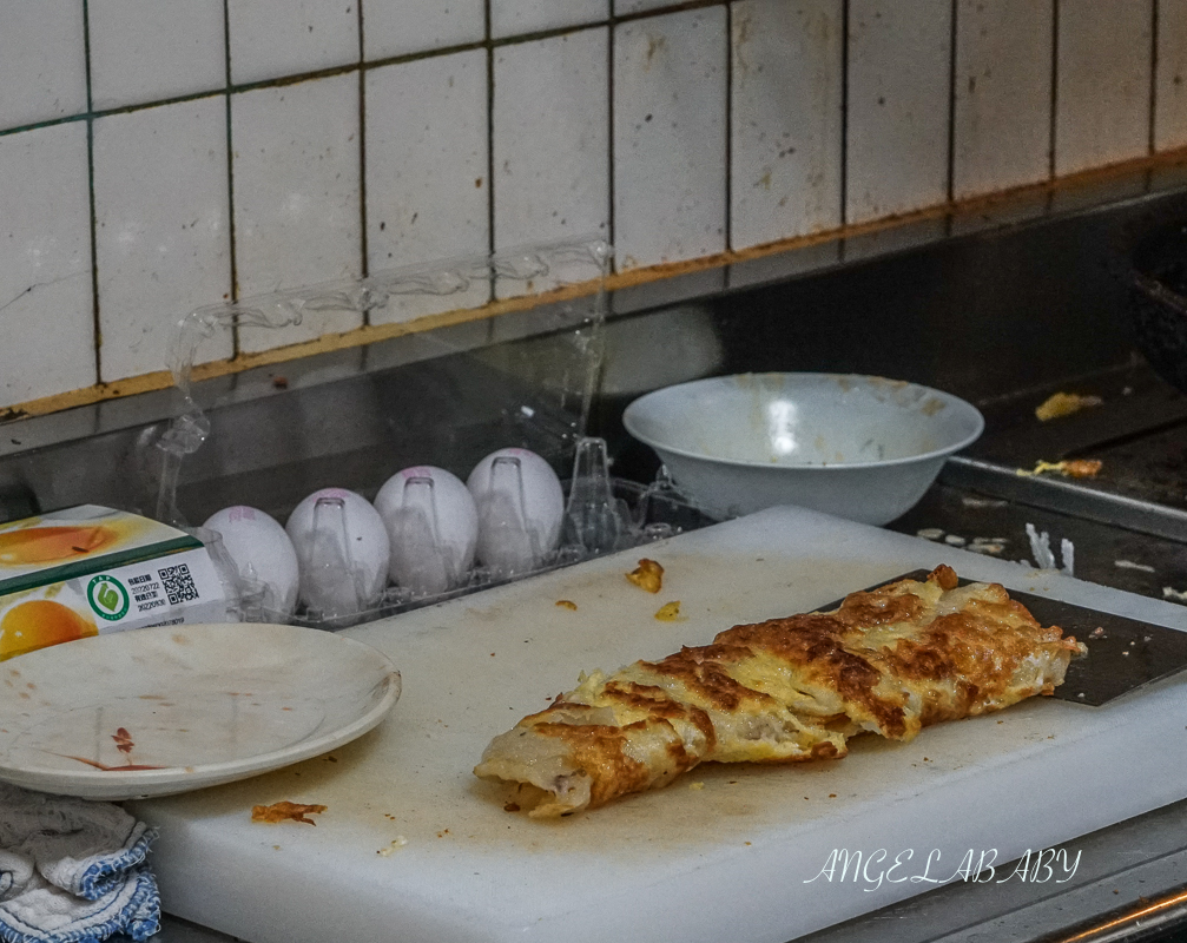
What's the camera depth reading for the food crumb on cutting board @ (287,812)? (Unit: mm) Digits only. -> 992
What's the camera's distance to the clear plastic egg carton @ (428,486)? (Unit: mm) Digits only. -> 1194
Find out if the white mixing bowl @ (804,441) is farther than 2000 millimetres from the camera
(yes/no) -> No
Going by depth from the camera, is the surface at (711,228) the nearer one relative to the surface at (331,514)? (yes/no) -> No
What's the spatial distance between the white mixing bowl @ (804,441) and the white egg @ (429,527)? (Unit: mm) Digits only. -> 233
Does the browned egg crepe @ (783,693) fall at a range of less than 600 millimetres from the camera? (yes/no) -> No
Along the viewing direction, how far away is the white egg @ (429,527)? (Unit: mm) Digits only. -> 1191
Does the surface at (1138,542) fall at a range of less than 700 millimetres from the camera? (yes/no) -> No
